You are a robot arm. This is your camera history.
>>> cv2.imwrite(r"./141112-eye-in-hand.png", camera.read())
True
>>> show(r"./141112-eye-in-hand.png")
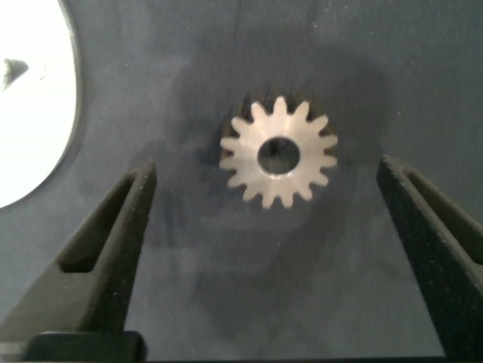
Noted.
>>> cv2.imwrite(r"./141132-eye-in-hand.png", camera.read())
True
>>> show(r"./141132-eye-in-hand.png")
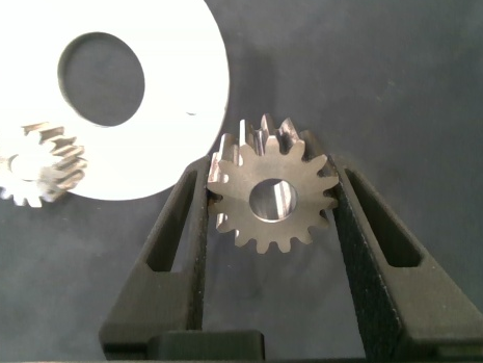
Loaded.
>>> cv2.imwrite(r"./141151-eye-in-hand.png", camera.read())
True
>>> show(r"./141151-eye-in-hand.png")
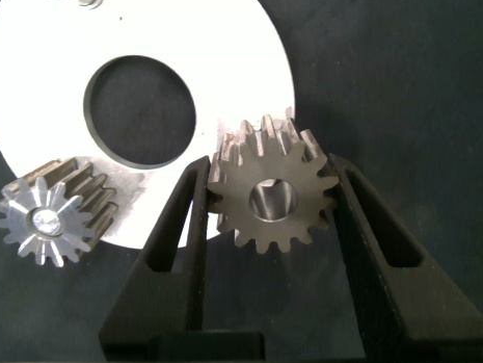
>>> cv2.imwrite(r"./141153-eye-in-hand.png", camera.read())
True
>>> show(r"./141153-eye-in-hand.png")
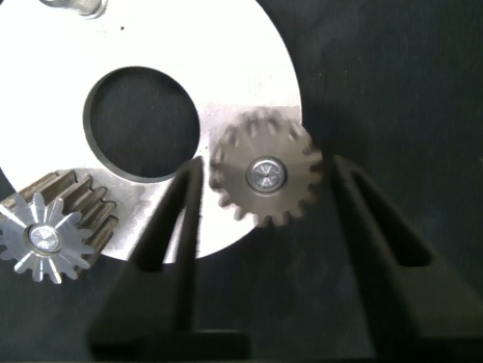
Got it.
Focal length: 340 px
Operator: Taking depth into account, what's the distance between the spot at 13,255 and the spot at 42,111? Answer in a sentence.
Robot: I'd say 6.1 centimeters.
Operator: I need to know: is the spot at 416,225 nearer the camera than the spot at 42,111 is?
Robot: No
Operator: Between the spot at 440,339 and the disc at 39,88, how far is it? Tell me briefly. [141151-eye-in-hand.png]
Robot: Somewhere around 16.6 centimeters.
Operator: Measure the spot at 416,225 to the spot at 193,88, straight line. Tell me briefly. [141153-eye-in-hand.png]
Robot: Best guess: 12.5 centimeters.
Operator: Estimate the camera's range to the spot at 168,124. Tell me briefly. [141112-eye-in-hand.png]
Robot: Roughly 13.9 centimeters from the viewpoint.
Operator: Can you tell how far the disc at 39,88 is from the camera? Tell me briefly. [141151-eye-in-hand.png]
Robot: About 14.6 centimeters from the camera.
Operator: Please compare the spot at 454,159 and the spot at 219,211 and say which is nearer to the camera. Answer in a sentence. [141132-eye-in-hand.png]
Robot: The spot at 219,211 is nearer.
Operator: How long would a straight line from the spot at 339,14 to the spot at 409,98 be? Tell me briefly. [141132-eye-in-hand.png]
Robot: Somewhere around 6.2 centimeters.
